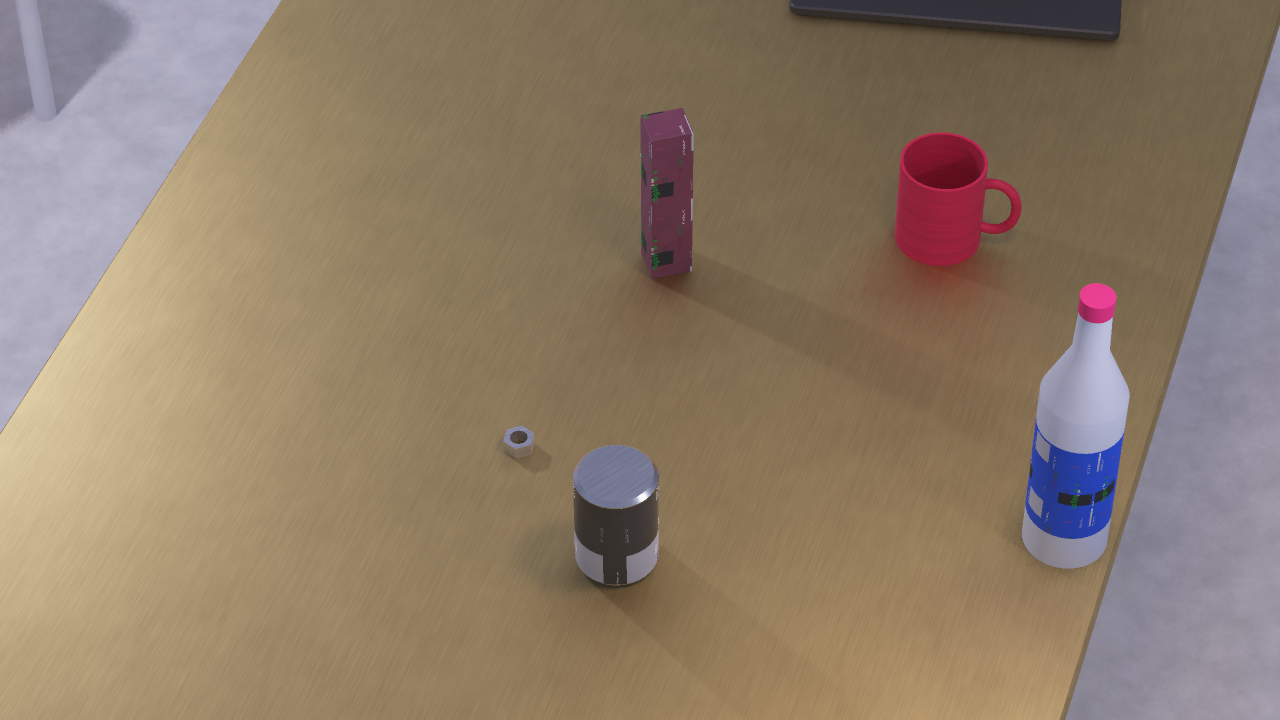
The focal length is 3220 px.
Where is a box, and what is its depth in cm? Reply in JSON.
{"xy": [666, 192], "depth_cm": 302.4}
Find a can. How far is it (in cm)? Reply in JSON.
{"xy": [616, 514], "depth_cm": 275.9}
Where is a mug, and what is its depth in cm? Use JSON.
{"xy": [946, 199], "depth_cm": 304.9}
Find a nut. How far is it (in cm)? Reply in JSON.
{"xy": [518, 436], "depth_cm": 294.9}
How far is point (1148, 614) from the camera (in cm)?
373.2
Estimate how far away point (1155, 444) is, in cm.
391.9
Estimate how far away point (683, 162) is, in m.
3.002
